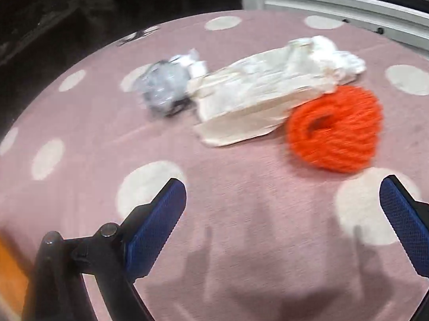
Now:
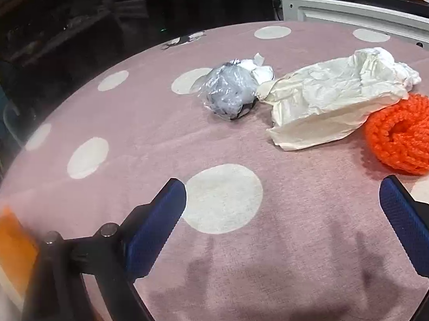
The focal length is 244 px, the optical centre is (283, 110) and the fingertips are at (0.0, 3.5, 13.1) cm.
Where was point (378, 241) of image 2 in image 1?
[295, 242]
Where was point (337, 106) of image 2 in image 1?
[252, 102]
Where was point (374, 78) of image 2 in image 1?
[297, 71]
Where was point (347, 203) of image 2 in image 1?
[266, 202]
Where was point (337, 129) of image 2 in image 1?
[260, 124]
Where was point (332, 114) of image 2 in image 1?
[250, 110]
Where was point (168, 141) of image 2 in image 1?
[113, 139]
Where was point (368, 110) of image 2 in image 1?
[288, 105]
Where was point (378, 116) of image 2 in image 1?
[297, 112]
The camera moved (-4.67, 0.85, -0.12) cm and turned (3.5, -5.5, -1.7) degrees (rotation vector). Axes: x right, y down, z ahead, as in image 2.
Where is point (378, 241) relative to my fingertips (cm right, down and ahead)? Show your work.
In image 1: (295, 242)
Lens distortion: too large to triangulate
Depth by eye: about 14.2 cm
Right of the camera: about 6.6 cm
Down from the camera: about 9.1 cm
From the fingertips = (right, down, depth) - fingertips = (6.6, 9.1, 14.2) - (0.0, 3.5, 13.1) = (6.6, 5.6, 1.1) cm
If I closed now, would that point be between the fingertips? no
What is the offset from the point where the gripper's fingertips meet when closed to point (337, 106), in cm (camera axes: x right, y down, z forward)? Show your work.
In image 1: (252, 102)
Lens distortion: small
With the camera's turn undone = (252, 102) rotated by (-3.5, 5.5, 1.7) degrees = (276, 116)
Shift in x = 276 - 337 = -61 px
Pixels from centre = 276 - 283 = -7 px
Depth = (focal length * move right - pixels from centre * move ahead) / shift = (244 * (-4.67) - (-7) * (-0.12)) / (-61) = (-1139.48 - 0.84) / (-61) = -1140.32 / (-61) = 18.7 cm
Right of the camera = (x - centre x) * depth / focal length = (337 - 283) * 18.7 / 244 = 4.1 cm
Down from the camera = (y - centre y) * depth / focal length = (106 - 110) * 18.7 / 244 = -0.3 cm
From the fingertips = (right, down, depth) - fingertips = (4.1, -0.3, 18.7) - (0.0, 3.5, 13.1) = (4.1, -3.8, 5.6) cm
If I closed now, would that point be between the fingertips? no
